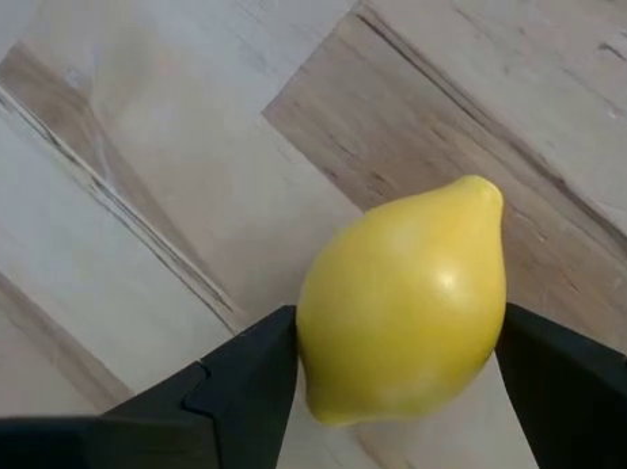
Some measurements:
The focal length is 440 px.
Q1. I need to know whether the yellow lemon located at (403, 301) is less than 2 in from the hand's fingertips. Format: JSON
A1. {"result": true}

